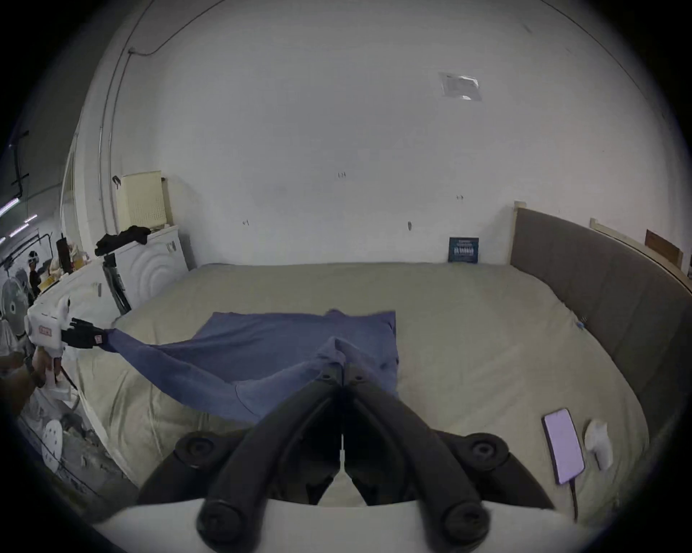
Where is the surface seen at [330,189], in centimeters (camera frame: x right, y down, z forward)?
(-8.2, -46.0, 100.9)

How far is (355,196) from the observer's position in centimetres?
100.5

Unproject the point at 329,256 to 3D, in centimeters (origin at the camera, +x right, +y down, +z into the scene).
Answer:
(-9.3, -11.8, 115.5)

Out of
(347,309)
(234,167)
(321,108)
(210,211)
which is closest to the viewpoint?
(347,309)

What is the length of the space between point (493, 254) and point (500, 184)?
0.400 meters

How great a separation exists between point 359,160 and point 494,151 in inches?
28.88

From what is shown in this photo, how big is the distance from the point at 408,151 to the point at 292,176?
2.037 feet

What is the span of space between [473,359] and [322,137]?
3.700 ft

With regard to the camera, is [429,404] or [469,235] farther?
[469,235]

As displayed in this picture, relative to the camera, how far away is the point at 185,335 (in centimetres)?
54.1

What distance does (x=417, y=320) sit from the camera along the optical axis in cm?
56.3

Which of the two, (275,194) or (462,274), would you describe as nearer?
(462,274)

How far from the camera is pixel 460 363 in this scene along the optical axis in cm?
39.1

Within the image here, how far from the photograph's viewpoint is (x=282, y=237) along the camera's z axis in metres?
1.165

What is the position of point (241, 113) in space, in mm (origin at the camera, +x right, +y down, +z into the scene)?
(-642, -1002, 881)

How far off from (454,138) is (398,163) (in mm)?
331

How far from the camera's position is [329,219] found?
3.518 ft

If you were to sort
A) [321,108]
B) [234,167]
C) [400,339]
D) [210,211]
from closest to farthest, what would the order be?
1. [400,339]
2. [321,108]
3. [234,167]
4. [210,211]

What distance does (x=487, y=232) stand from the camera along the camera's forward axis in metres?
0.934

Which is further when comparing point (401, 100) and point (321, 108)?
point (321, 108)

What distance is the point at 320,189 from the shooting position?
101.9cm

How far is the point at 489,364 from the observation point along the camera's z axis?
1.205 feet

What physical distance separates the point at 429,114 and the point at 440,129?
0.098 m
